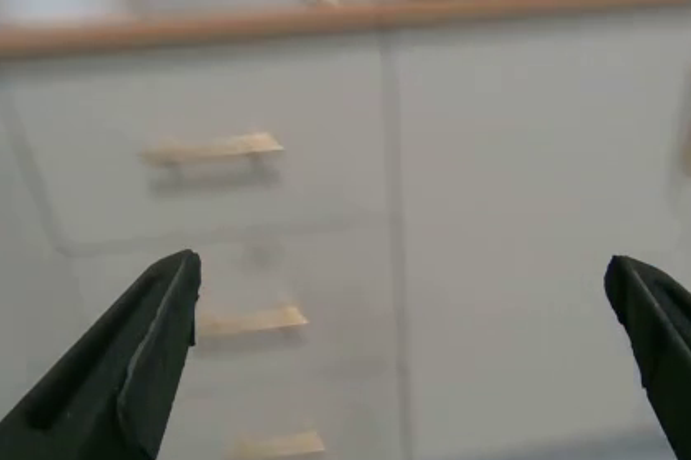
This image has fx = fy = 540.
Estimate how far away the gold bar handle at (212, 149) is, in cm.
60.5
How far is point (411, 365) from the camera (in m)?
0.805
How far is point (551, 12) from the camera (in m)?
0.590
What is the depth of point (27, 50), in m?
0.524
